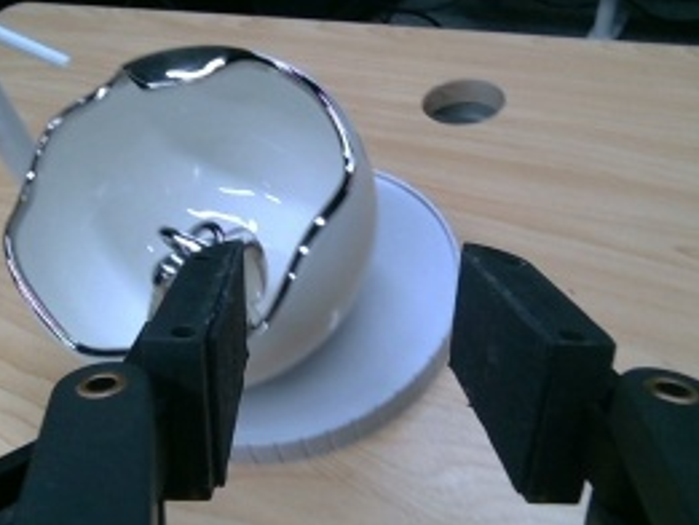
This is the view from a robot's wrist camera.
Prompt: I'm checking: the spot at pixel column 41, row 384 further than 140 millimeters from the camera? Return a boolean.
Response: true

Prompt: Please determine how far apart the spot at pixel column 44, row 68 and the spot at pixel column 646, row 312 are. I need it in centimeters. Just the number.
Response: 50.9

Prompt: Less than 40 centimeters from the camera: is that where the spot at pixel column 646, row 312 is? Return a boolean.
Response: true

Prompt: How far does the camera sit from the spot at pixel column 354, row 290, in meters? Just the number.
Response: 0.209

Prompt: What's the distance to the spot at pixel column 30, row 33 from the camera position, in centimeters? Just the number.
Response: 56.1

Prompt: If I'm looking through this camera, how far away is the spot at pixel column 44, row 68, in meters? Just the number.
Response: 0.502

